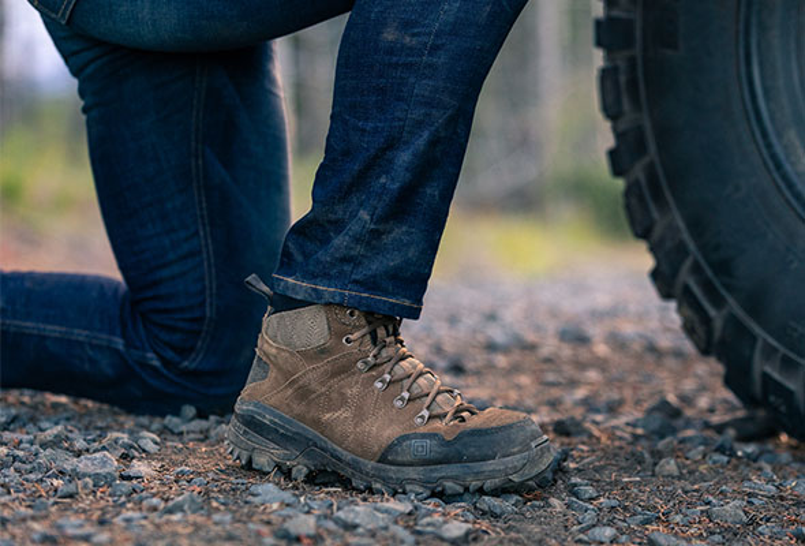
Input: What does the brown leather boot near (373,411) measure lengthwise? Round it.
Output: Around 0.3 metres long.
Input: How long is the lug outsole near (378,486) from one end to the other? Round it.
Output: Looks like 0.3 metres.
